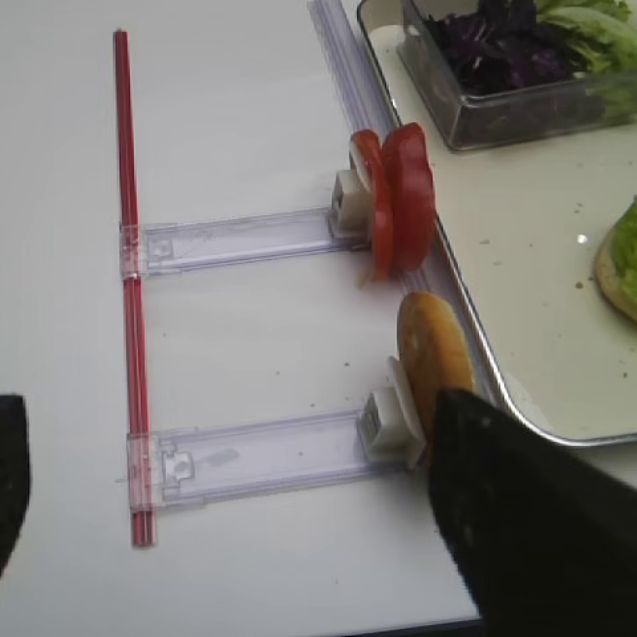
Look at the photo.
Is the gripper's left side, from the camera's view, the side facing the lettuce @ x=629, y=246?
no
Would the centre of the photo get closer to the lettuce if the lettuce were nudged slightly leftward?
yes
